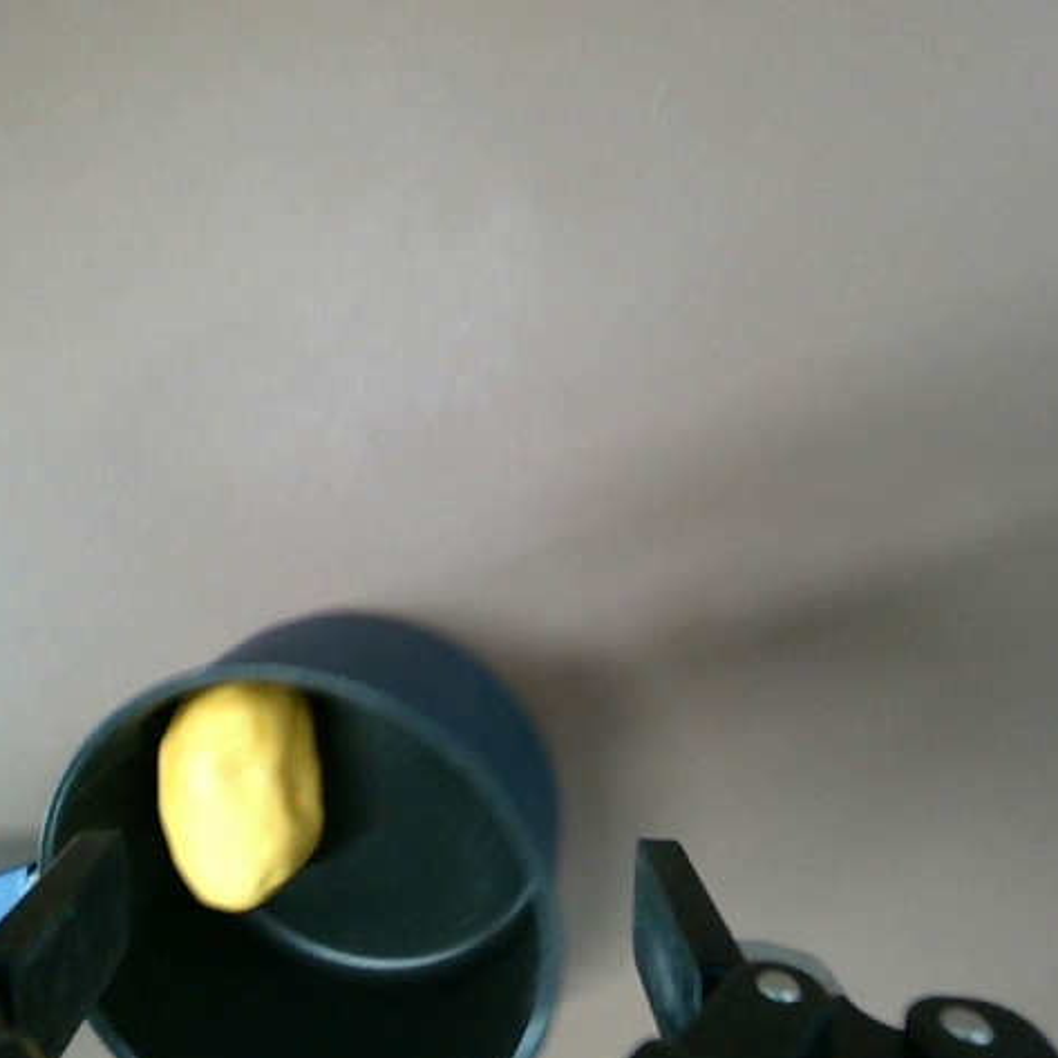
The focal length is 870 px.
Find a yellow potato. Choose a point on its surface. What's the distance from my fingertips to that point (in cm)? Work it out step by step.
Where the fingertips would meet: at (387, 855), depth: about 16.4 cm
Yellow potato: at (242, 806), depth: about 29.5 cm
Forward = object depth - fingertip depth = 29.5 - 16.4 = 13.1 cm
Right of the fingertips: about -5.8 cm
Down from the fingertips: about 3.1 cm
Straight-line distance = sqrt(forward^2 + right^2 + down^2) = sqrt(13.1^2 + (-5.8)^2 + 3.1^2) = 14.7 cm
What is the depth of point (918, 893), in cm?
30.9
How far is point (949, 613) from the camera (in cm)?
29.0
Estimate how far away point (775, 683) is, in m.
0.307
